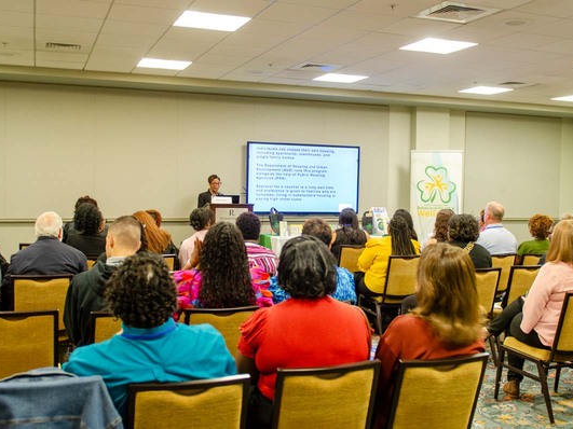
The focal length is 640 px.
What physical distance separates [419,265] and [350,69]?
6442 mm

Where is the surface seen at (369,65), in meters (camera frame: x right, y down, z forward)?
(1.08, -1.95, 8.30)

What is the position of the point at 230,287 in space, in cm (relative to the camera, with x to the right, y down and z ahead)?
(-29, 37, 328)

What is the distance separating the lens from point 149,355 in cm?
203

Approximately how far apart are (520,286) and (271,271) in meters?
2.04

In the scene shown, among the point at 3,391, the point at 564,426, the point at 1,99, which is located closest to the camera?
the point at 3,391

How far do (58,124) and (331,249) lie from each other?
506 cm

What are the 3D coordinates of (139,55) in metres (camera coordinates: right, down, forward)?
(-1.79, -1.95, 7.85)

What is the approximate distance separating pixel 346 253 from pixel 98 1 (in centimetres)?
328

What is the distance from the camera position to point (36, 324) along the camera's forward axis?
3250mm

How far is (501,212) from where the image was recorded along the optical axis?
6.60 meters

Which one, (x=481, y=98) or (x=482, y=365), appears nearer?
(x=482, y=365)

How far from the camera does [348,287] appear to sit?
161 inches

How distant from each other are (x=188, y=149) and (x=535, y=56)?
17.7 ft

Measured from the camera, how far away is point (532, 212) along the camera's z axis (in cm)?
1353

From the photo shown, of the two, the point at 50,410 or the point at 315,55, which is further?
the point at 315,55

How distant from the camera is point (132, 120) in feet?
32.7

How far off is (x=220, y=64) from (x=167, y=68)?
86cm

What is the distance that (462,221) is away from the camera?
16.9 ft

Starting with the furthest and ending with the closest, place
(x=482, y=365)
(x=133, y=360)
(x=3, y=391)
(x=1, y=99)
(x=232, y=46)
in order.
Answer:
(x=1, y=99), (x=232, y=46), (x=482, y=365), (x=133, y=360), (x=3, y=391)

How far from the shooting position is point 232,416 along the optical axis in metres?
2.05

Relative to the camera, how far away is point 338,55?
25.4 feet

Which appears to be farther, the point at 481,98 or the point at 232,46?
the point at 481,98
